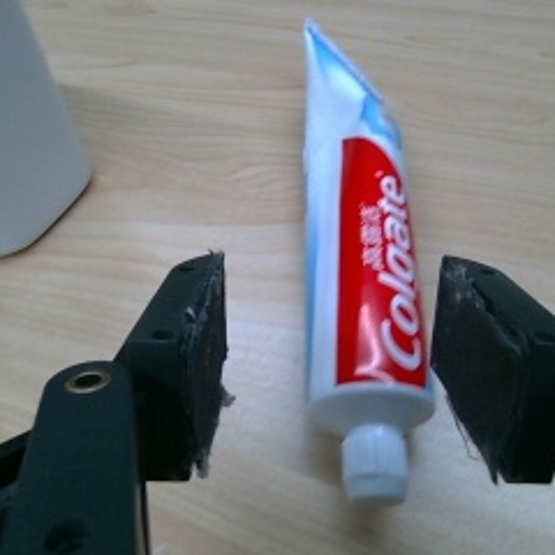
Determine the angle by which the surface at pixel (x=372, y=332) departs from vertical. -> 85 degrees
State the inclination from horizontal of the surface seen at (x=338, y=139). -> 28 degrees
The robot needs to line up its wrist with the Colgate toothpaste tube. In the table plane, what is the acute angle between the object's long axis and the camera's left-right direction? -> 89 degrees
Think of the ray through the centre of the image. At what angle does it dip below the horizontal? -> 54 degrees
